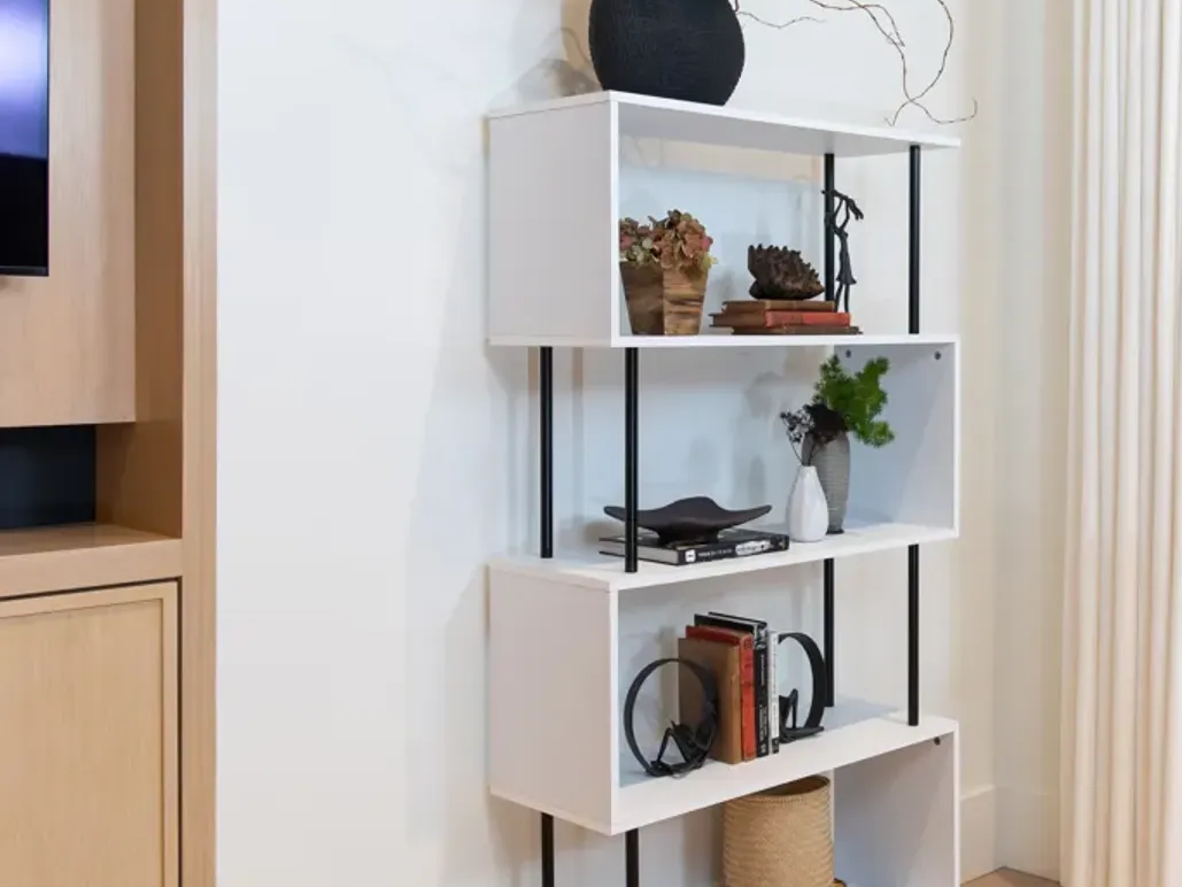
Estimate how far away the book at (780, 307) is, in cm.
241.2
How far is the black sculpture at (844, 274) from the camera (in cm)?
270.9
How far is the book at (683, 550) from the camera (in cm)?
234.4
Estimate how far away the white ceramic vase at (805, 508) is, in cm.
250.6
